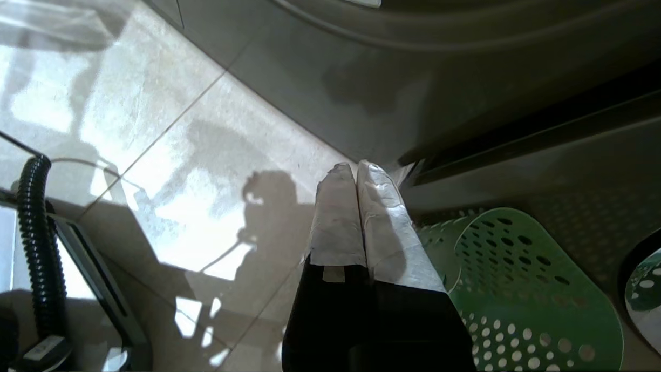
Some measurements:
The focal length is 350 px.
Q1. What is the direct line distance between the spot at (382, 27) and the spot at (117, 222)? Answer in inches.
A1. 20.5 in

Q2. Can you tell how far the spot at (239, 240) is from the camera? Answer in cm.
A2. 63.3 cm

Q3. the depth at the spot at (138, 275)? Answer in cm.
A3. 58.2 cm

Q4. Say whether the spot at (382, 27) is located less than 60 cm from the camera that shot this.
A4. yes

